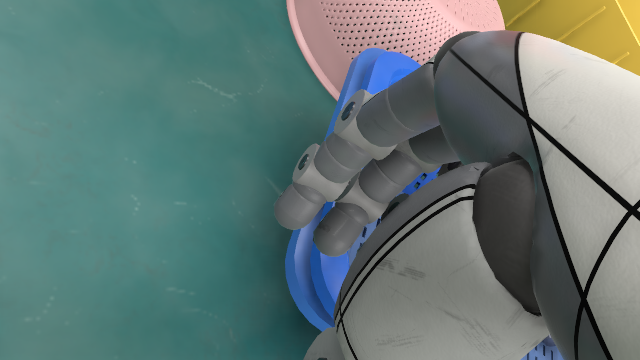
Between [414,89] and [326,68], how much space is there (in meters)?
0.305

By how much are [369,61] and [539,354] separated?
9.64 inches

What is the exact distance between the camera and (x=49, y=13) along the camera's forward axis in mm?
333

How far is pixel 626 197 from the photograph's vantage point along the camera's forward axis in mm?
66

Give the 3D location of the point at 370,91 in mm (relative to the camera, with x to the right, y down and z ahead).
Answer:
(29, -50, 321)

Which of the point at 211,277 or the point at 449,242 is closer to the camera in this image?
the point at 449,242

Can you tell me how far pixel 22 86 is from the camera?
30.4cm

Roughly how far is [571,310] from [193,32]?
0.365 m

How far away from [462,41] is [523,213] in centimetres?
5.9

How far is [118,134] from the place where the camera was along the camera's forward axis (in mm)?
324

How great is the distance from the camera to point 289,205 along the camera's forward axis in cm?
20.0

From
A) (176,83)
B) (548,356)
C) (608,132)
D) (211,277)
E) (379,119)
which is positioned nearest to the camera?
(608,132)

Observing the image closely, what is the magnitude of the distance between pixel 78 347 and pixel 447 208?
231mm

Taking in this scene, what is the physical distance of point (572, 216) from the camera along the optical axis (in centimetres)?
7.1

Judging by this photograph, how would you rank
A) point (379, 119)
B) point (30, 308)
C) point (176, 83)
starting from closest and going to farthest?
1. point (379, 119)
2. point (30, 308)
3. point (176, 83)

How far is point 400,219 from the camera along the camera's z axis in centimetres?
9.4

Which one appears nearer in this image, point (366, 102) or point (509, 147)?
point (509, 147)

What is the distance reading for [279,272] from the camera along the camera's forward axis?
347mm

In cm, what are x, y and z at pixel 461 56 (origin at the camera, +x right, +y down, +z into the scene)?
(3.0, -2.6, 12.0)

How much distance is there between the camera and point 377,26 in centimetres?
42.2

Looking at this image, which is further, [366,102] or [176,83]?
[176,83]

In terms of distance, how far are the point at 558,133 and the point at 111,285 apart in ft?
0.830

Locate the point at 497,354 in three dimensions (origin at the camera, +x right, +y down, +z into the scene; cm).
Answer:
(2.7, 2.7, 8.8)
